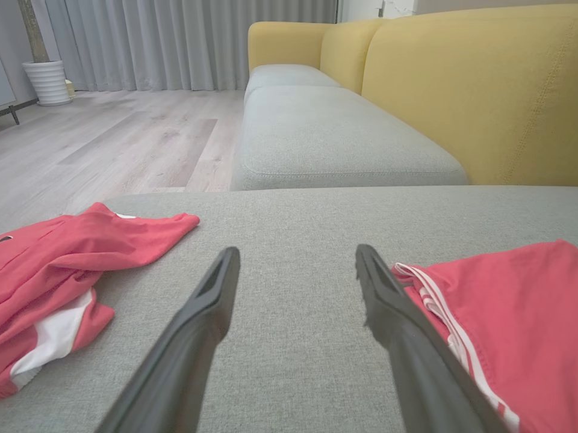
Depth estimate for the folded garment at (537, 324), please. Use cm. Approximately 21.1 cm.
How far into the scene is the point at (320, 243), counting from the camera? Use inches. I'd say 13.4 in.
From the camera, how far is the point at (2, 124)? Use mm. About 2218 mm from the camera.
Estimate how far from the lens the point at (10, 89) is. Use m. 2.101 m from the camera.
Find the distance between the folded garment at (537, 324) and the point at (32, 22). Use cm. About 382.5 cm, straight-line.
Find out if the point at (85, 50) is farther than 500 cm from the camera No
